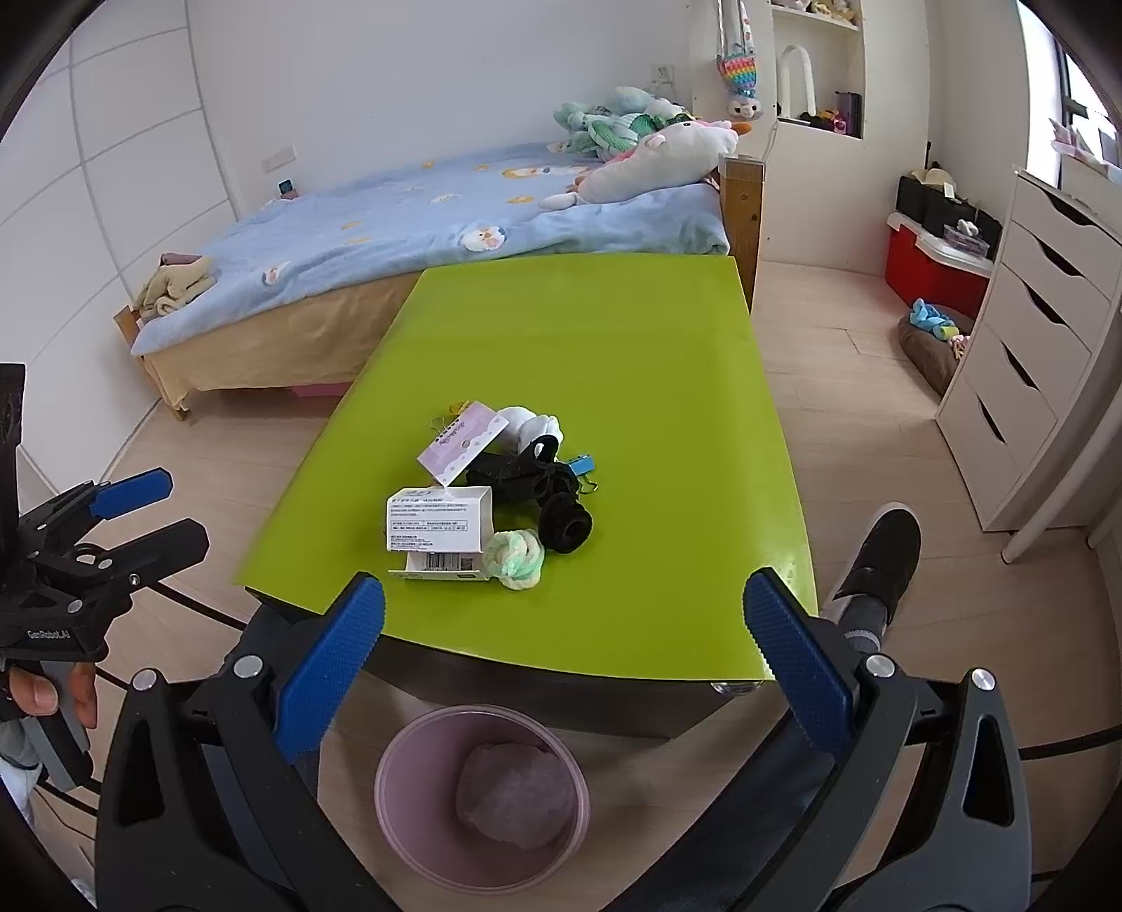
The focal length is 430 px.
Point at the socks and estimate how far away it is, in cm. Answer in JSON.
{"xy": [534, 485], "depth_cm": 27.1}
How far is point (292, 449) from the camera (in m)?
1.020
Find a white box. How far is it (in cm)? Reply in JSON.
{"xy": [439, 530], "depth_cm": 25.8}
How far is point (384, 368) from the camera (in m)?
0.471
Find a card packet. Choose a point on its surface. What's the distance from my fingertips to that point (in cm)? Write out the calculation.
Where the fingertips would meet: at (564, 574), depth ≈ 12.9 cm
Card packet: at (460, 439), depth ≈ 30.2 cm
Ahead = object depth − fingertip depth = 30.2 − 12.9 = 17.3 cm
Right of the fingertips ≈ -7.3 cm
Down from the fingertips ≈ -4.8 cm
Total distance = √(ahead² + right² + down²) = √(17.3² + (-7.3)² + (-4.8)²) = 19.4 cm
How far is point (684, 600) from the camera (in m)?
0.250
